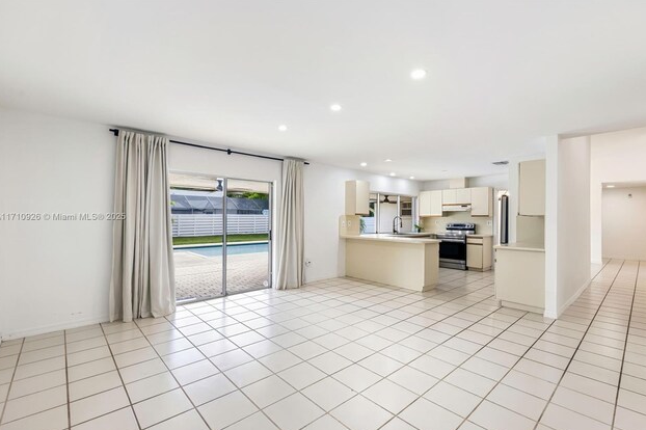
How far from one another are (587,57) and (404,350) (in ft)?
9.37

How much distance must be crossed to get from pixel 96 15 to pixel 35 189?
2740 mm

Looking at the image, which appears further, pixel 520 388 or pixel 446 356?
pixel 446 356

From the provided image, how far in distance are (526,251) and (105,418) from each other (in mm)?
5157

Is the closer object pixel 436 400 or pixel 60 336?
pixel 436 400

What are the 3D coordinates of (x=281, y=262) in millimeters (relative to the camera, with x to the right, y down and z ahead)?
(-771, 888, 5616)

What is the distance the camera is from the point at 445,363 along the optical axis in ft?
9.18

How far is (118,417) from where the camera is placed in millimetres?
2066

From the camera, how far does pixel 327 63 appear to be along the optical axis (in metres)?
2.24

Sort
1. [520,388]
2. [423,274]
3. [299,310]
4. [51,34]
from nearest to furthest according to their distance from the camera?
[51,34], [520,388], [299,310], [423,274]

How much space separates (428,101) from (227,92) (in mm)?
1927

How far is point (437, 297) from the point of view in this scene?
5.11 m

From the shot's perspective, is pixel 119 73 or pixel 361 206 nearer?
pixel 119 73

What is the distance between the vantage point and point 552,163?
13.5 ft

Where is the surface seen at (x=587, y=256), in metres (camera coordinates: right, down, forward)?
(5.26, 0.82, 5.92)

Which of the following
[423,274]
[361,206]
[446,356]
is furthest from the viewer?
[361,206]

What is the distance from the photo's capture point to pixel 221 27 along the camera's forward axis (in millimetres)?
1836

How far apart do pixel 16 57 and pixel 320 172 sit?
476 cm

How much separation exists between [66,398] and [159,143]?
3071 millimetres

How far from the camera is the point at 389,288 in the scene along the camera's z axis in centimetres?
580

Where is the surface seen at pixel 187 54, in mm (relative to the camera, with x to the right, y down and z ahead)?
(-967, -1144, 2150)

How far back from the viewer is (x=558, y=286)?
4.10 m

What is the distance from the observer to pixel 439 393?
2.32 metres
